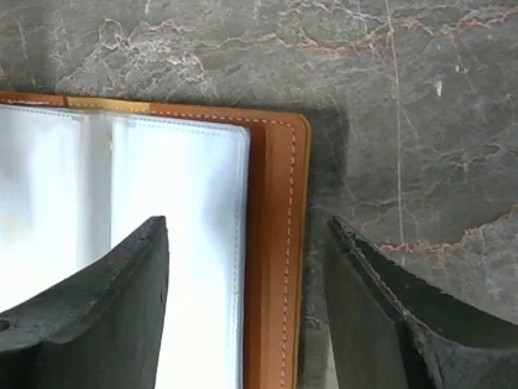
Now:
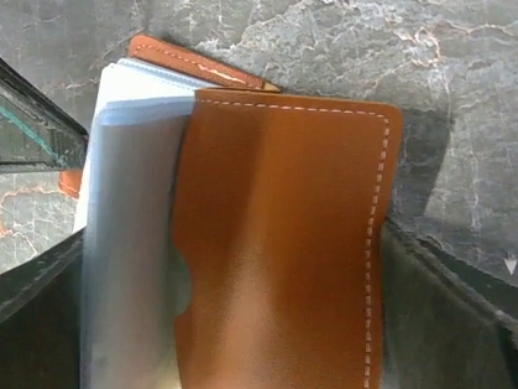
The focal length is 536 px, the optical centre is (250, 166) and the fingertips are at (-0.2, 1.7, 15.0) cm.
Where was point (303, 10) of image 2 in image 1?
[96, 59]
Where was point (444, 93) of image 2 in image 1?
[215, 98]
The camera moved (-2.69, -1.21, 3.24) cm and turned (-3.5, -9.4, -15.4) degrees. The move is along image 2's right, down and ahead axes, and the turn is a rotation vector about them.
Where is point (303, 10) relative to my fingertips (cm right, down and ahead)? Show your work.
Same point in image 1: (96, 59)
Lens distortion: small
With the camera's turn undone = (96, 59) rotated by (3.5, 9.4, 15.4) degrees = (222, 3)
Disparity in x = 222 - 303 = -81 px
Pixels from centre = 222 - 250 = -28 px
Depth = (focal length * move right - pixels from centre * move ahead) / disparity = (536 * (-2.69) - (-28) * 3.24) / (-81) = (-1441.84 - (-90.72)) / (-81) = -1351.12 / (-81) = 16.7 cm
Right of the camera = (x - centre x) * depth / focal length = (303 - 250) * 16.7 / 536 = 1.7 cm
Down from the camera = (y - centre y) * depth / focal length = (10 - 166) * 16.7 / 536 = -4.9 cm
Offset = (right, down, depth) - fingertips = (1.7, -4.9, 16.7) - (-0.2, 1.7, 15.0) = (1.9, -6.6, 1.7) cm
Between the fingers? no
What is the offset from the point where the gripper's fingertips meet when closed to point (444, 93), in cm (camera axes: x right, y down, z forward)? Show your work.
Same point in image 1: (215, 98)
Lens distortion: small
With the camera's turn undone = (215, 98) rotated by (3.5, 9.4, 15.4) degrees = (326, 69)
Disparity in x = 326 - 444 = -118 px
Pixels from centre = 326 - 250 = 76 px
Depth = (focal length * move right - pixels from centre * move ahead) / disparity = (536 * (-2.69) - 76 * 3.24) / (-118) = (-1441.84 - 246.24) / (-118) = -1688.08 / (-118) = 14.3 cm
Right of the camera = (x - centre x) * depth / focal length = (444 - 250) * 14.3 / 536 = 5.2 cm
Down from the camera = (y - centre y) * depth / focal length = (93 - 166) * 14.3 / 536 = -1.9 cm
Offset = (right, down, depth) - fingertips = (5.2, -1.9, 14.3) - (-0.2, 1.7, 15.0) = (5.4, -3.6, -0.7) cm
Between the fingers? no
